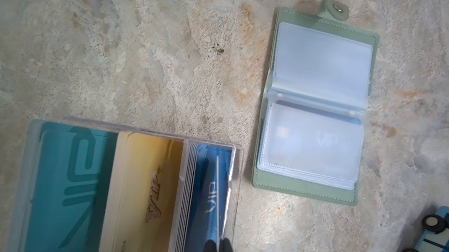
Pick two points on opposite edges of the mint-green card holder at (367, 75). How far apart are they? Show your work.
Actual size ≈ 10.1 cm
Edges: (263, 91), (366, 105)
Apparent size = √((366 − 263)² + (105 − 91)²) = 104 px
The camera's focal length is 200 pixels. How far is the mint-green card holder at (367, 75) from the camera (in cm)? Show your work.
Depth = focal length × actual size / apparent size = 200 × 10.1 / 104 = 19.4 cm
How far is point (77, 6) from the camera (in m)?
0.17
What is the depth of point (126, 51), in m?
0.17
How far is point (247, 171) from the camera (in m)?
0.18
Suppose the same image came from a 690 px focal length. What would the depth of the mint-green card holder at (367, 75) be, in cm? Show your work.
Depth = focal length × actual size / apparent size = 690 × 10.1 / 104 = 67.0 cm
